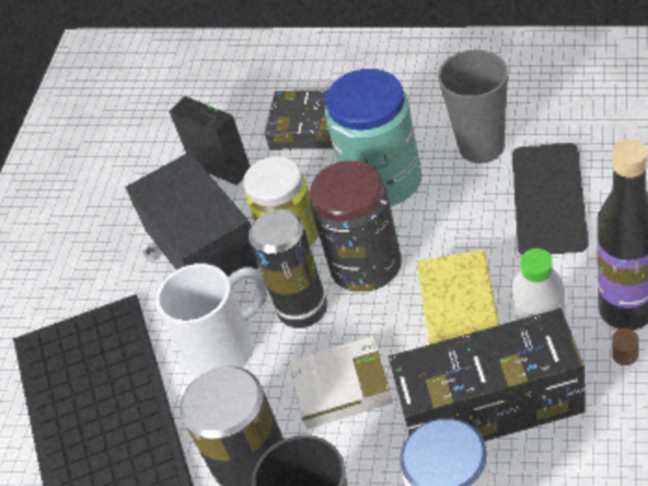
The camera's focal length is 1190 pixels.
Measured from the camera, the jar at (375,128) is 1.2 m away.
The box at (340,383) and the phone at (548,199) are 0.3 m apart.
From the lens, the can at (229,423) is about 1.1 m away.
